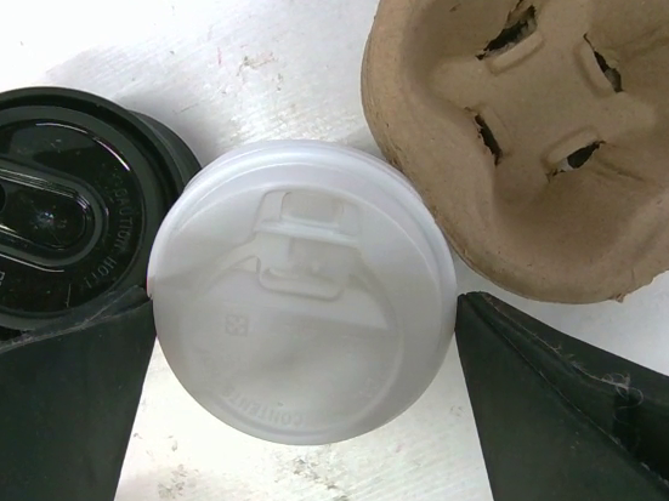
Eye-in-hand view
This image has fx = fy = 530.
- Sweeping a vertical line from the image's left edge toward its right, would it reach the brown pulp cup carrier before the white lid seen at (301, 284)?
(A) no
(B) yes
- (A)
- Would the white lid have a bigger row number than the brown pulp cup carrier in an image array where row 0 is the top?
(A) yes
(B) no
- (A)
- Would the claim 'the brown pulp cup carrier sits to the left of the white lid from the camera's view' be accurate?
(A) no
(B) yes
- (A)
